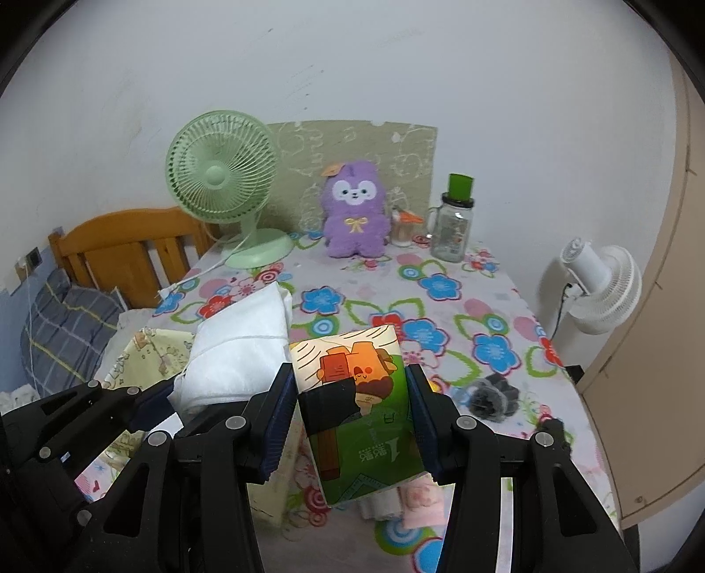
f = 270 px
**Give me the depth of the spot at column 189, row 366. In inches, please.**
4.7 in

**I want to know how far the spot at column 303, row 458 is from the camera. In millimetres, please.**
242 mm

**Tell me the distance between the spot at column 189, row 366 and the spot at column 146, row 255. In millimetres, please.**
847 mm

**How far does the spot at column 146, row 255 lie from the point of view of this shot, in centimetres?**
69.8 cm

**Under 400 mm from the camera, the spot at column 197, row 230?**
no

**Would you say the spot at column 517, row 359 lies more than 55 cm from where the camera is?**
no

